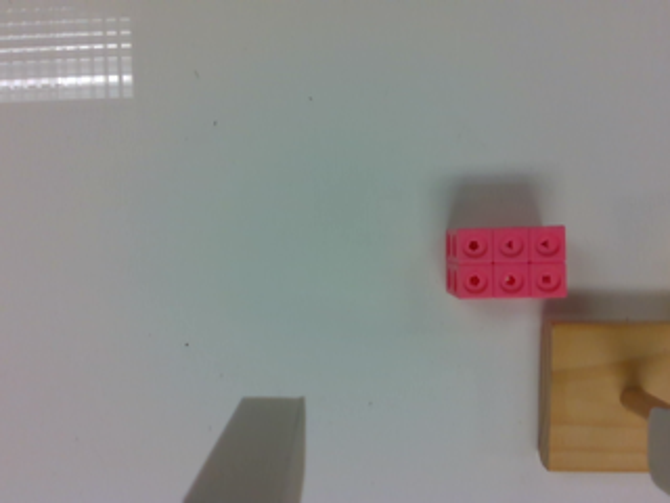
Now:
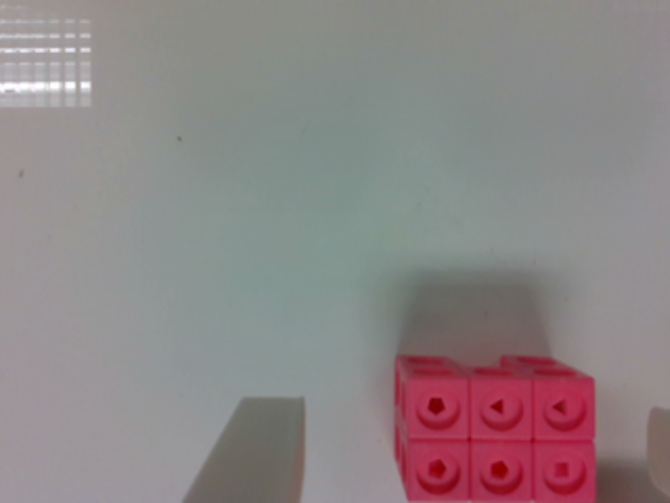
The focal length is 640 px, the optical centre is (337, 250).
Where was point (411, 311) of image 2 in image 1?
[464, 204]
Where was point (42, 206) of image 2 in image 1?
[240, 147]
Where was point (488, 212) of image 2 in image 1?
[510, 142]
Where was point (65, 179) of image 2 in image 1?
[254, 130]
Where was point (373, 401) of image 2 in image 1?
[442, 260]
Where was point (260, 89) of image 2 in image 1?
[369, 71]
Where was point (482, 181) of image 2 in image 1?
[506, 123]
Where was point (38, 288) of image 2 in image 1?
[239, 196]
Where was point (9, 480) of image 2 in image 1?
[224, 313]
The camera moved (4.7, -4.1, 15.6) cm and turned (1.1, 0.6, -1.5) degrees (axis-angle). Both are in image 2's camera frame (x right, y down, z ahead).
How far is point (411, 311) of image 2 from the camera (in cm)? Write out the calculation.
Match in image 1: (464, 204)
Lens distortion: small
With the camera's turn undone = (464, 204) rotated by (-1.1, -0.6, 1.5) degrees = (458, 220)
Disparity in y = 220 − 311 = -91 px
Pixels from centre = 220 − 250 = -30 px
Depth = (focal length × move down − pixels from centre × move ahead) ÷ disparity = (640 × (-4.1) − (-30) × 15.6) ÷ (-91) = (-2624 − (-468)) ÷ (-91) = -2156 ÷ (-91) = 23.7 cm
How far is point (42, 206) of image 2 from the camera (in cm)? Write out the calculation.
Match in image 1: (240, 147)
Lens distortion: small
With the camera's turn undone = (240, 147) rotated by (-1.1, -0.6, 1.5) degrees = (236, 157)
Disparity in x = 236 − 42 = 194 px
Pixels from centre = 236 − 337 = -101 px
Depth = (focal length × move right − pixels from centre × move ahead) ÷ disparity = (640 × 4.7 − (-101) × 15.6) ÷ 194 = (3008 − (-1575.6)) ÷ 194 = 4583.6 ÷ 194 = 23.6 cm
